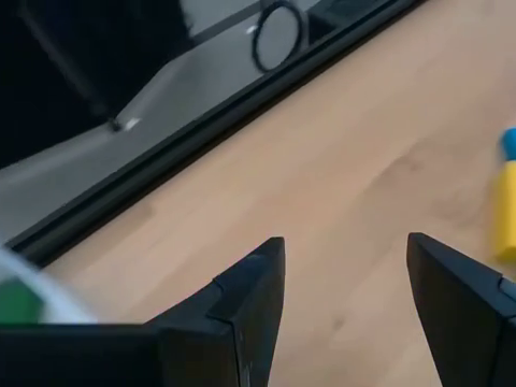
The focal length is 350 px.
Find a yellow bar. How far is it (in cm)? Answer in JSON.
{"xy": [513, 221], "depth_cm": 24.1}
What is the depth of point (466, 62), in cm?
35.0
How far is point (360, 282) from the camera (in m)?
0.240
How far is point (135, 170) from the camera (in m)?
0.259
